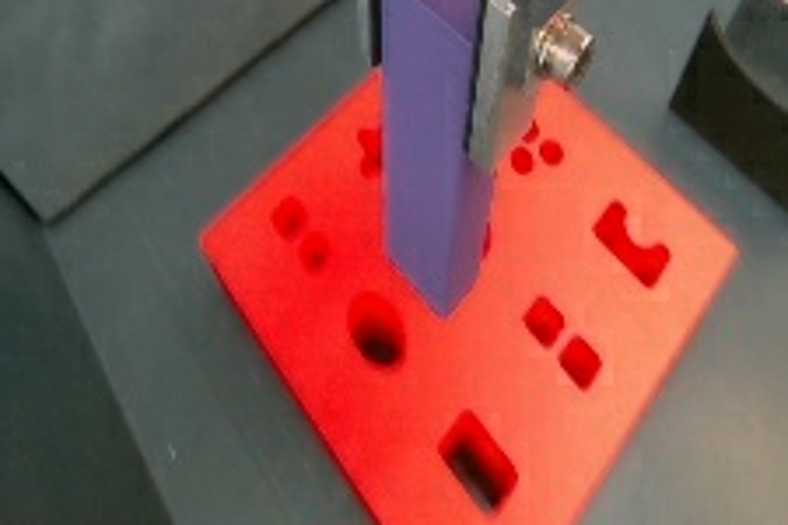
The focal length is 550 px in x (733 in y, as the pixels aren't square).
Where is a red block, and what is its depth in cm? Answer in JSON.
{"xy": [478, 439], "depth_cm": 29.6}
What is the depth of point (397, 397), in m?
0.287
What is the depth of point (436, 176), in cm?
16.2
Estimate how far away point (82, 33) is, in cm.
38.7
